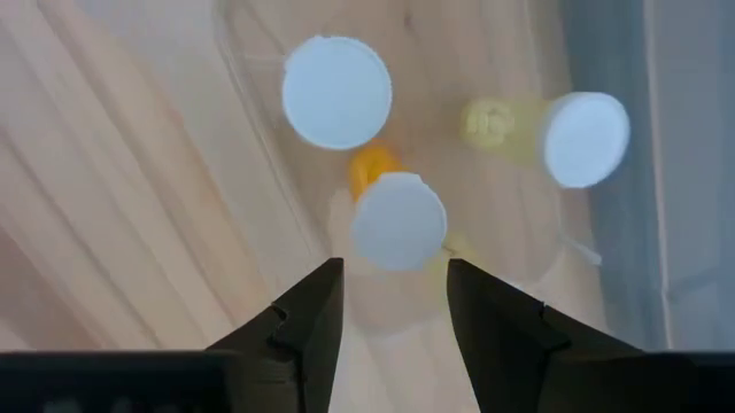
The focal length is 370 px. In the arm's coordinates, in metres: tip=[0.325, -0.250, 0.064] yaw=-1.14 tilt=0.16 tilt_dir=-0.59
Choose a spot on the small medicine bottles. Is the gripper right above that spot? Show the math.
Small medicine bottles: pixel (400, 220)
Spot straight below the gripper: (401, 270)
Gap right in the image ≈ -0.001 m
Gap up in the image ≈ 0.016 m
Image right, in the arm's axes = (cos(yaw), sin(yaw)) = (cos(-1.14), sin(-1.14)) = (0.418, -0.909)
Image up, in the arm's axes = (-sin(yaw), cos(yaw)) = (0.909, 0.418)
Move = gap right · image right + gap up · image up = -0.001 · (0.418, -0.909) + 0.016 · (0.909, 0.418) = (0.014, 0.008) m
Goal = tip + move = (0.325, -0.250) + (0.014, 0.008) = (0.339, -0.242) m
Length of the move = √(0.014² + 0.008²) = 0.016 m
Lined up (within 0.02 m)? 0.016 < 0.02, so yes
